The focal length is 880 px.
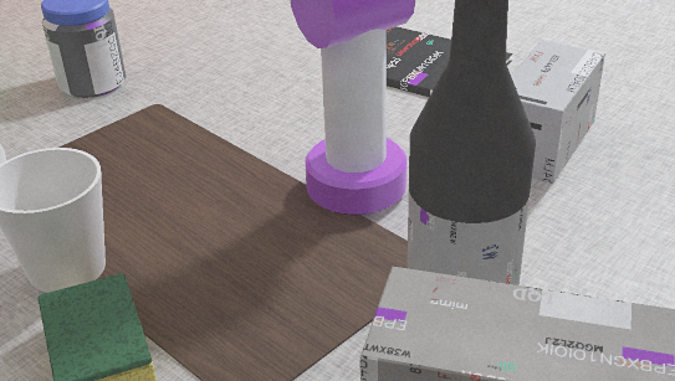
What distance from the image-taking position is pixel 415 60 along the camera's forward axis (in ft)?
3.30

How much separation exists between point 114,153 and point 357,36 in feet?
1.01

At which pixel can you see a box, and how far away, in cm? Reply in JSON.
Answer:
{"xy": [558, 101], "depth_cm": 78.5}

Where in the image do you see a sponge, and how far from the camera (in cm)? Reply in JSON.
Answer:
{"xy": [96, 344], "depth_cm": 61.8}

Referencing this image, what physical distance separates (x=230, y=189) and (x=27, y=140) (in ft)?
0.78

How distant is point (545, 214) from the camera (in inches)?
30.63

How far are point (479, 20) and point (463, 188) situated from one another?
9.7 centimetres

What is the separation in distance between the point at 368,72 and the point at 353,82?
0.01m

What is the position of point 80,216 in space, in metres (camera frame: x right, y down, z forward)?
(-0.194, 0.020, 0.671)

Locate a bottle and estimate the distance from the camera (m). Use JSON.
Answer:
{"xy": [472, 138], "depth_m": 0.500}

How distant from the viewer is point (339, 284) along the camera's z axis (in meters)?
0.71

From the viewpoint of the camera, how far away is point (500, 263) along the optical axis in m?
0.55

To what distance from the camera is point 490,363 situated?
34.8 cm

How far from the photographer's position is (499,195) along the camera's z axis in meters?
0.52

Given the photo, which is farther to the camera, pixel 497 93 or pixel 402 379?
pixel 497 93

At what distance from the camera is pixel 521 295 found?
14.94 inches

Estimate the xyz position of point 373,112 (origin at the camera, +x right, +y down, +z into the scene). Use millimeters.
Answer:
(30, -66, 746)

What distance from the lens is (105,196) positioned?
0.82 m

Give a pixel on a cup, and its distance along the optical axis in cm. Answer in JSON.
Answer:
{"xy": [55, 231], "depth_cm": 66.5}
